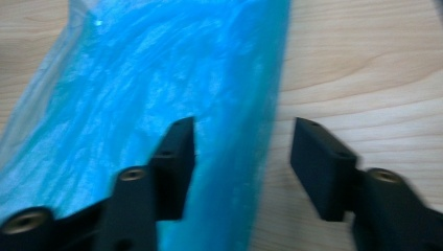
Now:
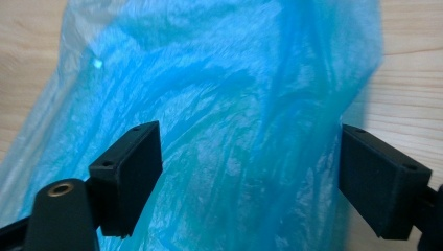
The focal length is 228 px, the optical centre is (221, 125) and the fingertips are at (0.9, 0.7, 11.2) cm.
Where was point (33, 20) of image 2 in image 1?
[41, 14]
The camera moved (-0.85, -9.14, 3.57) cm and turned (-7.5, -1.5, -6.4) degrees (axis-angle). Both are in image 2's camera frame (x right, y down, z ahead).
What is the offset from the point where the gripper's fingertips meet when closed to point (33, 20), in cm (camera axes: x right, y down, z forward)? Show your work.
Same point in image 1: (41, 14)
Lens distortion: small
Without the rotation = (41, 14) rotated by (7.5, 1.5, 6.4) degrees = (52, -44)
Parallax in y = -44 − 20 = -64 px
Pixels from centre = -44 − 125 = -169 px
Depth = (focal length × move down − pixels from centre × move ahead) ÷ parallax = (228 × (-9.14) − (-169) × 3.57) ÷ (-64) = (-2083.92 − (-603.33)) ÷ (-64) = -1480.59 ÷ (-64) = 23.1 cm
Right of the camera ≈ -19.2 cm
Down from the camera ≈ -10.7 cm
Offset = (right, down, depth) − fingertips = (-19.2, -10.7, 23.1) − (0.9, 0.7, 11.2) = (-20.1, -11.4, 11.9) cm
Would the fingertips close on that exact spot? no
